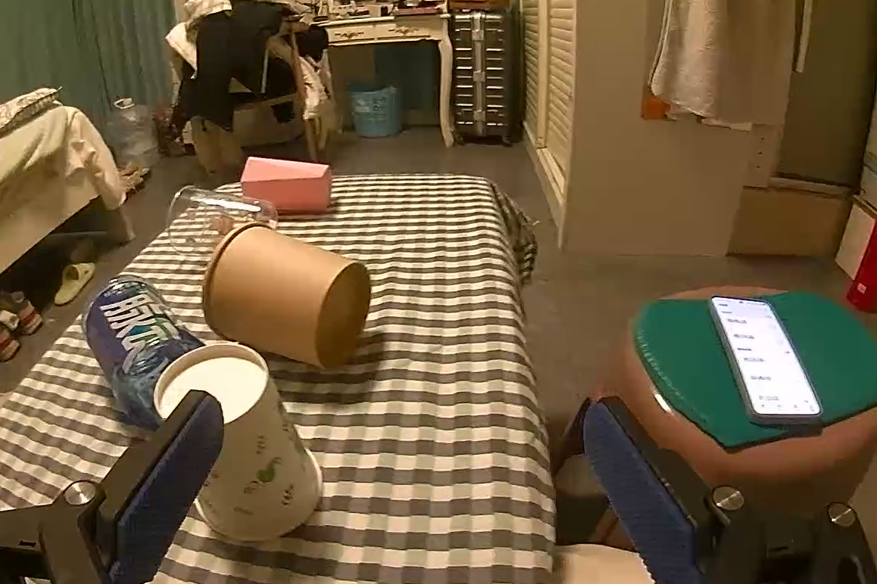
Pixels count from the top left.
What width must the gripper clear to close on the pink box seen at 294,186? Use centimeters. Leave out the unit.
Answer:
5.8
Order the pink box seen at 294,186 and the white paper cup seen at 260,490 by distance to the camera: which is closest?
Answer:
white paper cup
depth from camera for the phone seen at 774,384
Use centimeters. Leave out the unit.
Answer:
28.3
